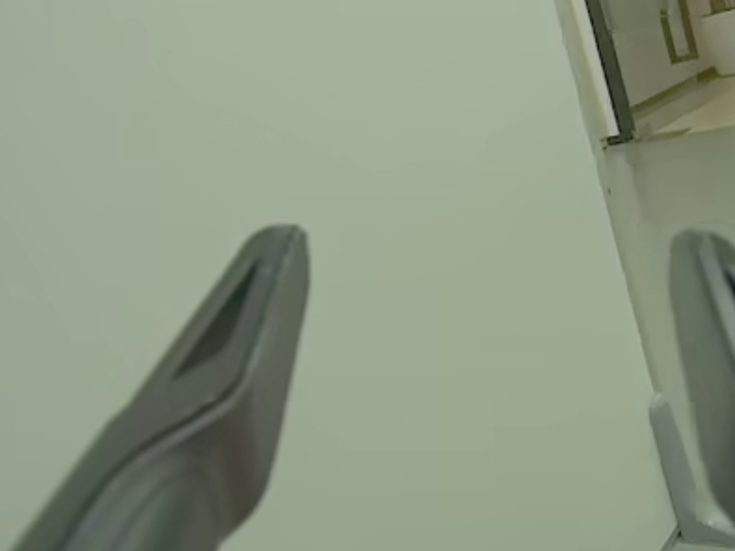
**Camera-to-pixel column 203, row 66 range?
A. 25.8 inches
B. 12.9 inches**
A

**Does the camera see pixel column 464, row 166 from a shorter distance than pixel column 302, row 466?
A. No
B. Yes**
A

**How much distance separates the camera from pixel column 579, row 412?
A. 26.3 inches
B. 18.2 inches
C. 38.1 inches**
C

